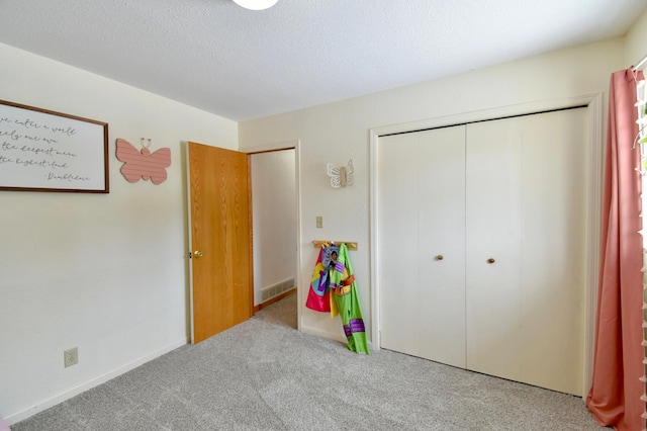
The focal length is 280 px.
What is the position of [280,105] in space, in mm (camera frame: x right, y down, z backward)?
(-417, -1065, -2744)

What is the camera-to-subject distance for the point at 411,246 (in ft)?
7.68

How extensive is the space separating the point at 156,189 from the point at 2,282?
42.9 inches

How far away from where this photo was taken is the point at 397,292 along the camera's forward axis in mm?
2424

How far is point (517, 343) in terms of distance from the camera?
200cm

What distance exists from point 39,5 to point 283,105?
1.70 metres

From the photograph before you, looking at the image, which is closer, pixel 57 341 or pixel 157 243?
pixel 57 341

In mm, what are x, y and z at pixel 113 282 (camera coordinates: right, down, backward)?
(-1604, 514, -2162)

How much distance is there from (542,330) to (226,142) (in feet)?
10.7

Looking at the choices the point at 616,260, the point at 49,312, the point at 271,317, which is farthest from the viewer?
the point at 271,317

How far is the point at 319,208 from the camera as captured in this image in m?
2.76

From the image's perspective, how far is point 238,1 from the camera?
1275 millimetres

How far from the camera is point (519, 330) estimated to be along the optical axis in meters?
1.99

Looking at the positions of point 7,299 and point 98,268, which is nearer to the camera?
point 7,299

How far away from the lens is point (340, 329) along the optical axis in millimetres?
2684

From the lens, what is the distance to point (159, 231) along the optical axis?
2.47 m

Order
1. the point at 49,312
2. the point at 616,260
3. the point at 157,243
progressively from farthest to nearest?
the point at 157,243 → the point at 49,312 → the point at 616,260

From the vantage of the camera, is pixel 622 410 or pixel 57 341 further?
pixel 57 341

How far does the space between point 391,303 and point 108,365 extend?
2.26 m

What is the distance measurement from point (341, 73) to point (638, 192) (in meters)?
1.86

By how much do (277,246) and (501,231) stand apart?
2.72 metres

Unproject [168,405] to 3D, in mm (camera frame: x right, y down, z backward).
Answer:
(-1005, 1227, -1830)

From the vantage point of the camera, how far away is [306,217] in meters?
2.84
